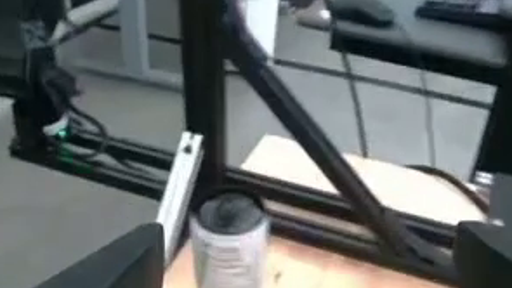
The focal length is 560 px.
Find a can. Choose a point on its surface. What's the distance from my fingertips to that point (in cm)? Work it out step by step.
Where the fingertips would meet: at (316, 241), depth: about 10.9 cm
Can: at (229, 222), depth: about 40.7 cm
Forward = object depth - fingertip depth = 40.7 - 10.9 = 29.8 cm
Right of the fingertips: about -3.4 cm
Down from the fingertips: about 3.7 cm
Straight-line distance = sqrt(forward^2 + right^2 + down^2) = sqrt(29.8^2 + (-3.4)^2 + 3.7^2) = 30.2 cm
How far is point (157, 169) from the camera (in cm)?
69.9
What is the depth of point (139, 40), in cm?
243.1
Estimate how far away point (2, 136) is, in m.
2.211
